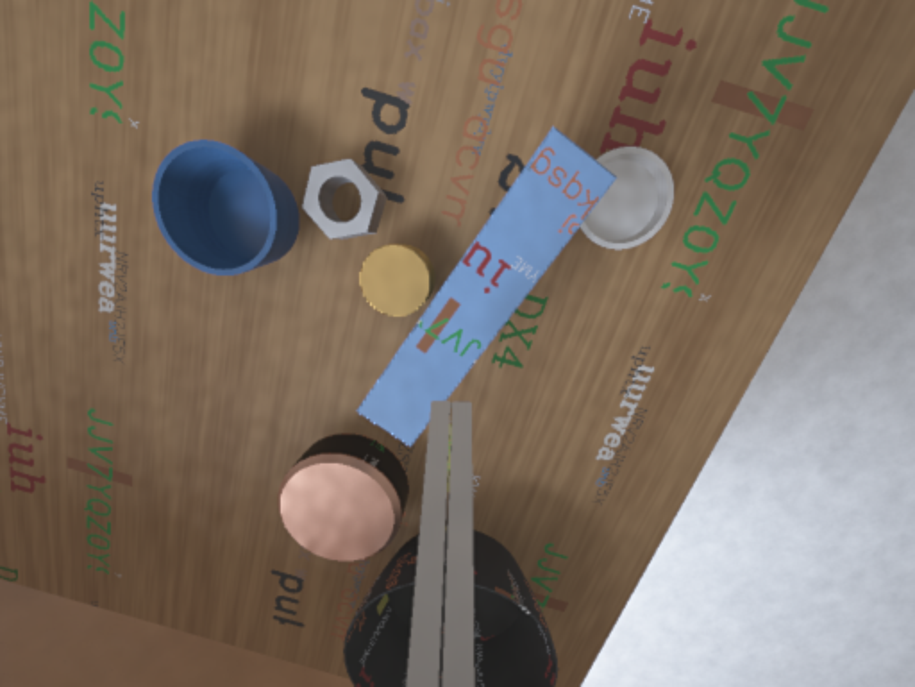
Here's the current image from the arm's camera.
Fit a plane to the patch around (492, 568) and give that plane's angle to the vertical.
Roughly 14 degrees
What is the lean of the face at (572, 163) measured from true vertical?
Roughly 90 degrees
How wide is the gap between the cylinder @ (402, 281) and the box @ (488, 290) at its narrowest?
Roughly 5 mm
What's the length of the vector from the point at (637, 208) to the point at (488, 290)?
Roughly 131 mm
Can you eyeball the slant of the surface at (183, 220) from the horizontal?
Roughly 83 degrees
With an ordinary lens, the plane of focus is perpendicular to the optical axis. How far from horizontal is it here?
Roughly 16 degrees
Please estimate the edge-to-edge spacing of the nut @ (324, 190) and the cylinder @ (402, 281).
Roughly 11 mm
